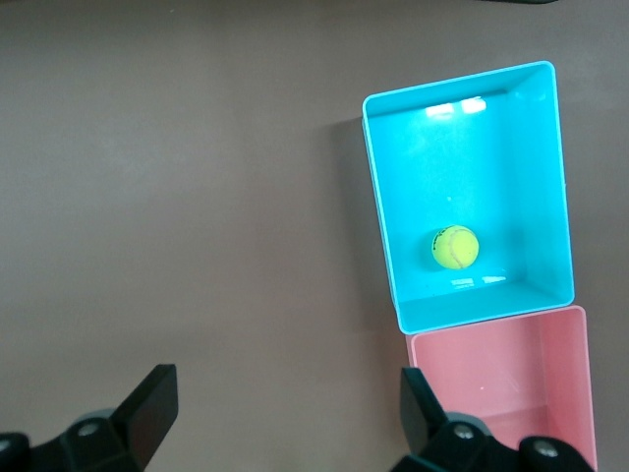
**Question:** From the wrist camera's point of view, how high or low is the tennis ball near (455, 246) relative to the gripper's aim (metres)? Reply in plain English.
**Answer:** Roughly 0.003m up.

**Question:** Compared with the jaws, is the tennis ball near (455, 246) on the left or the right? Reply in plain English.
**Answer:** Right, as far as I can tell.

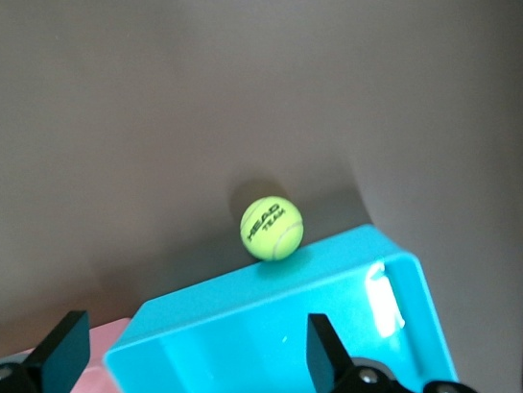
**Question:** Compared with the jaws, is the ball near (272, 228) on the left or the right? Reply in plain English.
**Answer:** Right, as far as I can tell.

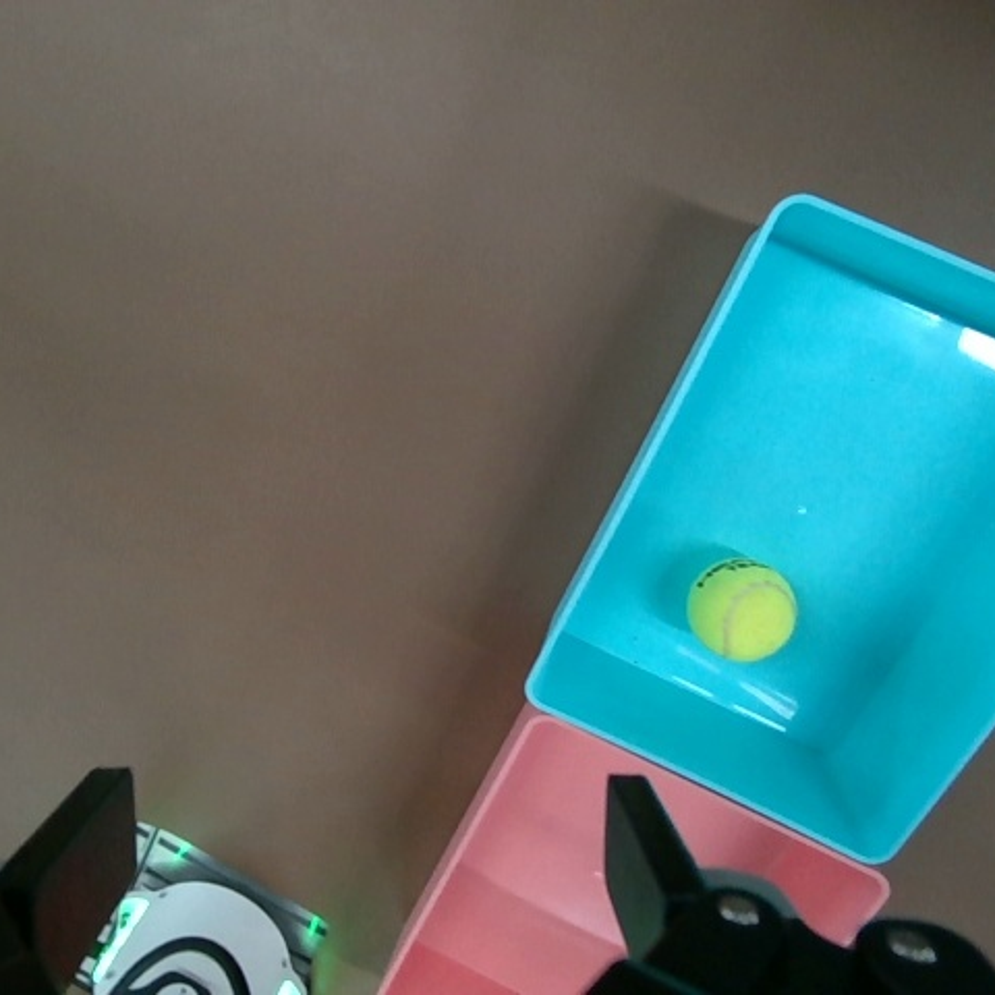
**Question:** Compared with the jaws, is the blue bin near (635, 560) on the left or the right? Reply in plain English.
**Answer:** Right, as far as I can tell.

